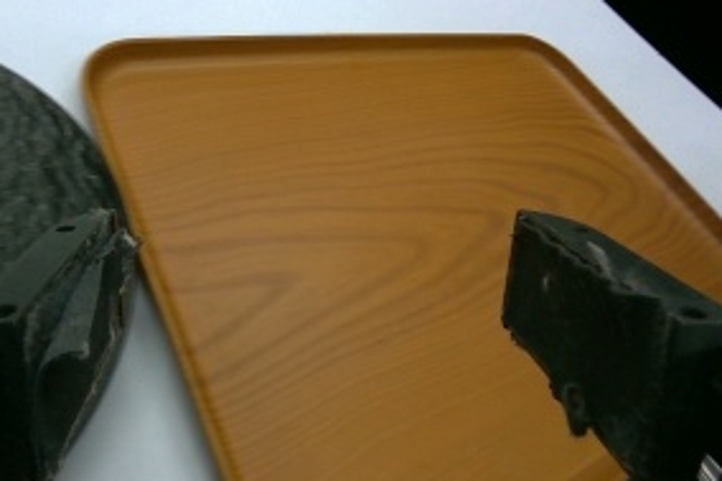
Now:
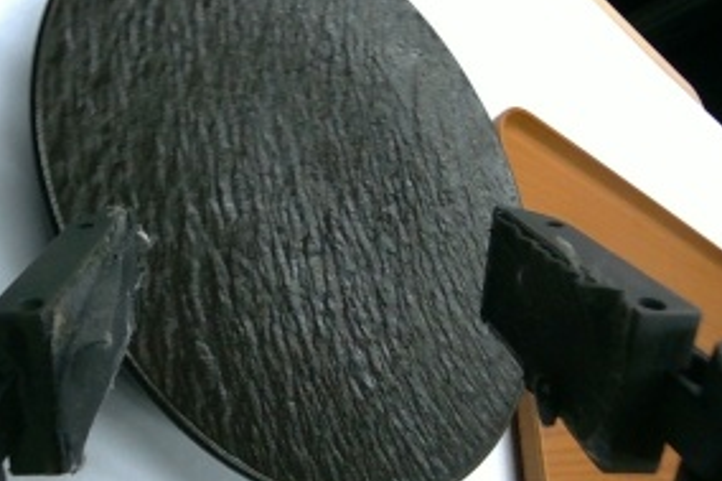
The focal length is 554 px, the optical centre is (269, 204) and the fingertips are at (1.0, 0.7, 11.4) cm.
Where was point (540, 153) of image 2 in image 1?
[185, 67]
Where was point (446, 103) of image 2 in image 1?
out of view
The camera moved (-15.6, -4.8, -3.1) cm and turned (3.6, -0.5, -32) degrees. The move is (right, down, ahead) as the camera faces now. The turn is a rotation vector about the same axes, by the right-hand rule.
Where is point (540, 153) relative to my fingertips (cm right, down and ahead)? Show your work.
Same point in image 1: (185, 67)
Lens distortion: small
Corrected for the turn = (185, 67) rotated by (-3.6, 0.5, 32) degrees = (266, 80)
Parallax in x = 266 − 540 = -274 px
Pixels from centre = 266 − 269 = -3 px
Depth = (focal length × move right − pixels from centre × move ahead) ÷ parallax = (554 × (-15.6) − (-3) × (-3.1)) ÷ (-274) = (-8642.4 − 9.3) ÷ (-274) = -8651.7 ÷ (-274) = 31.6 cm
Right of the camera = (x − centre x) × depth ÷ focal length = (540 − 269) × 31.6 ÷ 554 = 15.5 cm
Down from the camera = (y − centre y) × depth ÷ focal length = (153 − 204) × 31.6 ÷ 554 = -2.9 cm
Offset = (right, down, depth) − fingertips = (15.5, -2.9, 31.6) − (1.0, 0.7, 11.4) = (14.5, -3.6, 20.2) cm
Between the fingers? no
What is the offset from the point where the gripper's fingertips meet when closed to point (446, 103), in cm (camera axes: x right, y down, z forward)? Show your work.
Same point in image 1: out of view, so can't triangulate
Depth ≈ 24.2 cm
Right of the camera = (x − centre x) × depth ÷ focal length = (446 − 269) × 24.2 ÷ 554 = 7.7 cm
Down from the camera = (y − centre y) × depth ÷ focal length = (103 − 204) × 24.2 ÷ 554 = -4.4 cm
Offset = (right, down, depth) − fingertips = (7.7, -4.4, 24.2) − (1.0, 0.7, 11.4) = (6.7, -5.1, 12.8) cm
Between the fingers? no
